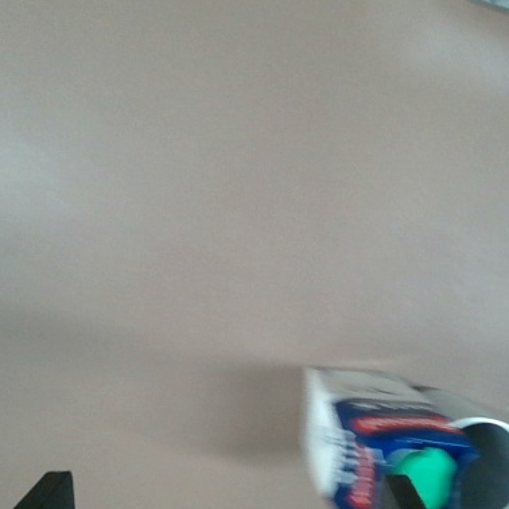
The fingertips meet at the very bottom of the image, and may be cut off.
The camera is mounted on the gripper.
Prompt: Tell the distance of the fingers tips to the carton near (365, 469). Tell me briefly.
Response: It's 15 centimeters.

